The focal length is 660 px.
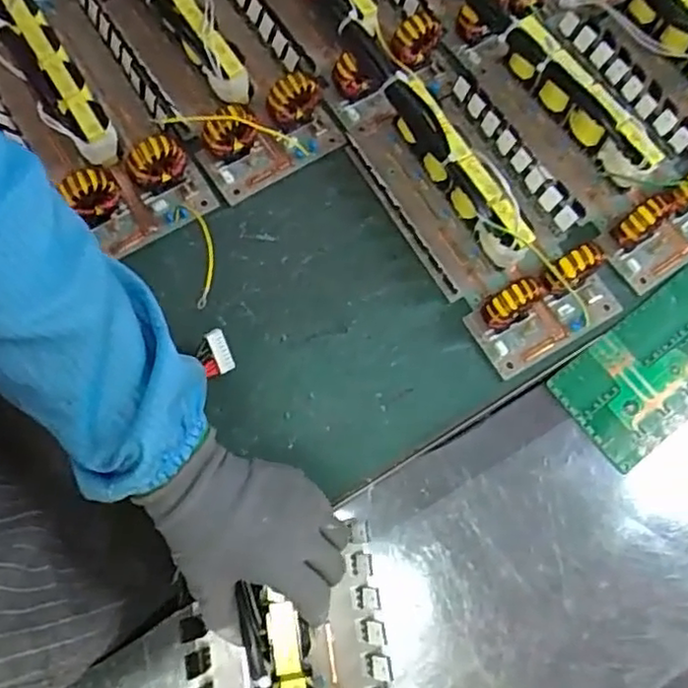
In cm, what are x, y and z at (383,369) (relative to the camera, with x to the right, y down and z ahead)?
(3.4, 2.2, 56.3)

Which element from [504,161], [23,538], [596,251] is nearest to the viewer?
[23,538]

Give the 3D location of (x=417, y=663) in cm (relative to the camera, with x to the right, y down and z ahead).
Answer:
(5.5, 24.0, 49.3)

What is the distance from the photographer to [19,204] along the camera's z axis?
0.317 metres

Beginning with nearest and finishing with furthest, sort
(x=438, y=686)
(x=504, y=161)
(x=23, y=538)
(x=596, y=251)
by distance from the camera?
(x=23, y=538)
(x=438, y=686)
(x=596, y=251)
(x=504, y=161)

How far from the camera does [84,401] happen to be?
14.18 inches

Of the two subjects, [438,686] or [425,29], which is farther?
[425,29]

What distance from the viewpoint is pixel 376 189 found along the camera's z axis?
1.974 ft

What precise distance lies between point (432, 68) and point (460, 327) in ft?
0.954

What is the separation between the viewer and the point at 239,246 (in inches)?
23.38

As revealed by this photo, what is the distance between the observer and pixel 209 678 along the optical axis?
0.469m

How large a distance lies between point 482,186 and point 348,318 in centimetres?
16.4

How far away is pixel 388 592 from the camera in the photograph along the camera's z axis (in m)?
0.505

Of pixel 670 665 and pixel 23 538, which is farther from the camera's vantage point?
pixel 670 665

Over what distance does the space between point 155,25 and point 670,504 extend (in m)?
0.661

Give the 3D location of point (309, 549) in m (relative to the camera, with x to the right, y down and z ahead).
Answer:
(-0.022, 0.131, 0.419)

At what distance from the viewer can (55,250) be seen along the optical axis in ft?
1.101

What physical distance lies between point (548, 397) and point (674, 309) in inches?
5.76

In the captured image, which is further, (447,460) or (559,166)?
(559,166)

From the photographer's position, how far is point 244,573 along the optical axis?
418 millimetres

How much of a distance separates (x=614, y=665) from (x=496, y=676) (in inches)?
3.54

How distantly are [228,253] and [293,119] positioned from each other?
14.5 centimetres

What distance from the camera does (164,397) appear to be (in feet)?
1.197
